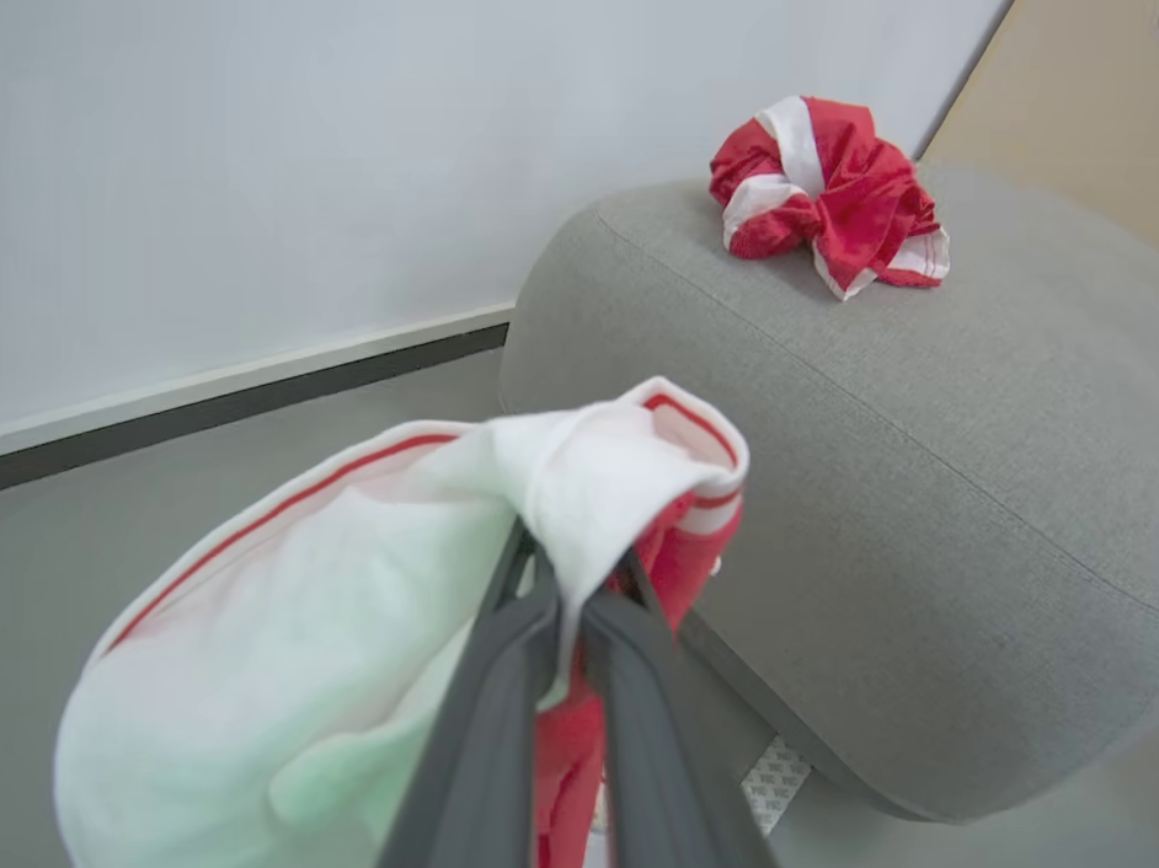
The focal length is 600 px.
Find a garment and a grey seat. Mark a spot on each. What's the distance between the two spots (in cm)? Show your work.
Garment: at (813, 182), depth ≈ 42.3 cm
Grey seat: at (955, 616), depth ≈ 35.5 cm
Offset across the image ≈ 30.1 cm
Depth offset = 42.3 − 35.5 = 6.8 cm
Total distance = √(offset across the image² + depth offset²) = √(30.1² + 6.8²) = 30.9 cm
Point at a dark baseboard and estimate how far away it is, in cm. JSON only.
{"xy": [64, 459], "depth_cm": 54.8}
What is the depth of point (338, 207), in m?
0.58
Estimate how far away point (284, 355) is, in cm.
64.6
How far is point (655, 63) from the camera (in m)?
0.72
